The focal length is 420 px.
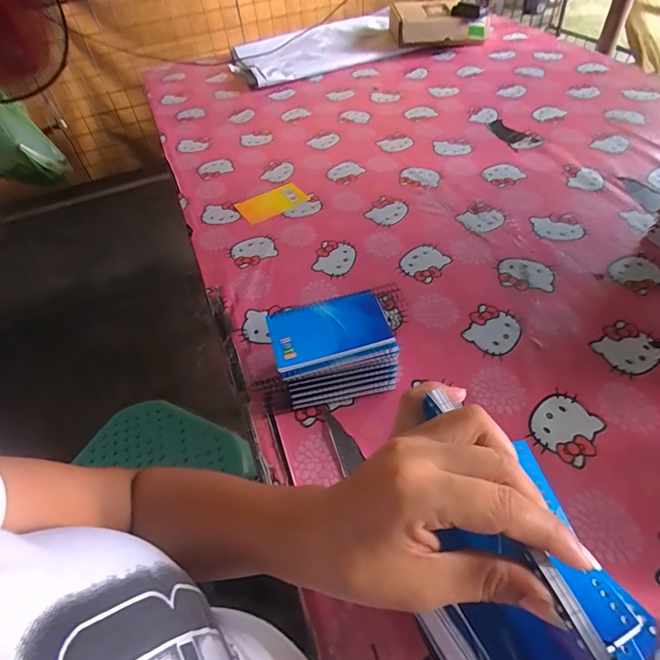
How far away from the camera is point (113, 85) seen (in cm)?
145.8

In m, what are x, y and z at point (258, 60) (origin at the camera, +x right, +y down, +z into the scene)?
(-0.209, -0.788, 1.227)

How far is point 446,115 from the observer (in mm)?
1022

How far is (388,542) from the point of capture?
0.576 feet

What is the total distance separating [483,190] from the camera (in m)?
0.796

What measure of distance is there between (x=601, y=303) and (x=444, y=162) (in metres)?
0.448

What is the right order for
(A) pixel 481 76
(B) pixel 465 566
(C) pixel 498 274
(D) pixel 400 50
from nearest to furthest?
(B) pixel 465 566 < (C) pixel 498 274 < (A) pixel 481 76 < (D) pixel 400 50

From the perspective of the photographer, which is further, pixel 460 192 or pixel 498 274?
pixel 460 192

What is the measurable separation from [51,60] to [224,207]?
120.6 cm

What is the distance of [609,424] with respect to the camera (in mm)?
482

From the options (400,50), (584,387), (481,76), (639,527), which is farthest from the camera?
(400,50)

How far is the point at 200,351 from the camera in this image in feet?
5.960

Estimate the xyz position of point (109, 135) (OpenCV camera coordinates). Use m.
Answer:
(-0.832, -0.735, 1.582)

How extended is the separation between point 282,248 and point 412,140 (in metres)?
0.431

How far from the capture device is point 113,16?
141.6 centimetres

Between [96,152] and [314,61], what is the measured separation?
3.043 ft

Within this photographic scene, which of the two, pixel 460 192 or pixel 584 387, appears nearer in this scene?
pixel 584 387

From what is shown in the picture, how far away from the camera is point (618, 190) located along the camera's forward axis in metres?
0.767

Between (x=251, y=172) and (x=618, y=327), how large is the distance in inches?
28.82

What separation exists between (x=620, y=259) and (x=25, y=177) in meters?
1.722

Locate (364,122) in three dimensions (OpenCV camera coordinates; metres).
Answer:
(0.084, -0.504, 1.017)

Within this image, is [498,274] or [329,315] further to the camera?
[498,274]

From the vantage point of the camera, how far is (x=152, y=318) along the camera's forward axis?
1931 millimetres
